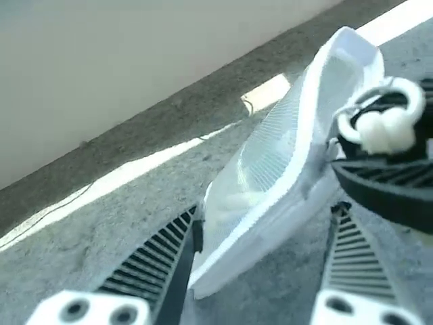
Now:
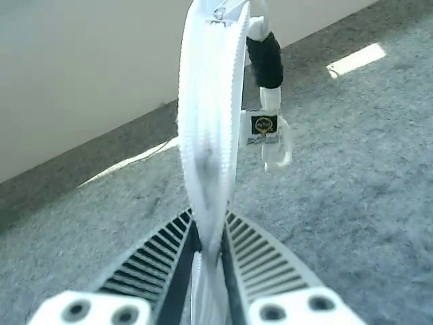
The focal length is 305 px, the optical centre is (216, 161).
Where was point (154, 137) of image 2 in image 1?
[77, 179]
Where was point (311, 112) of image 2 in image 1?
[231, 142]
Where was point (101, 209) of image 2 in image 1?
[22, 268]
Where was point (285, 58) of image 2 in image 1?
[205, 89]
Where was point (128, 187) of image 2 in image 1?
[52, 239]
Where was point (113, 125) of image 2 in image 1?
[29, 170]
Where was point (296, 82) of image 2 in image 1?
[217, 113]
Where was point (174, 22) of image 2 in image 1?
[87, 61]
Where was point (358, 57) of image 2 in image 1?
[268, 88]
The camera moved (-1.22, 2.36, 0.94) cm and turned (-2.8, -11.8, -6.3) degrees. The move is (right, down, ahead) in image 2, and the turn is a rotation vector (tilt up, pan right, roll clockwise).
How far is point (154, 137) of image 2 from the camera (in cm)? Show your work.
Same point in image 1: (77, 179)
Lens distortion: small
Without the rotation = (77, 179) rotated by (2.8, 11.8, 6.3) degrees = (147, 152)
Parallax in y = 152 - 137 = 15 px
Pixels from centre = 152 - 161 = -9 px
Depth = (focal length * move down - pixels from centre * move ahead) / parallax = (305 * 2.36 - (-9) * 0.94) / 15 = (719.8 - (-8.46)) / 15 = 728.26 / 15 = 48.6 cm
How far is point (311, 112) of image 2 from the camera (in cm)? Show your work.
Same point in image 1: (231, 142)
Lens distortion: small
Without the rotation = (231, 142) rotated by (2.8, 11.8, 6.3) degrees = (299, 131)
Parallax in y = 131 - 112 = 19 px
Pixels from centre = 131 - 161 = -30 px
Depth = (focal length * move down - pixels from centre * move ahead) / parallax = (305 * 2.36 - (-30) * 0.94) / 19 = (719.8 - (-28.2)) / 19 = 748 / 19 = 39.4 cm
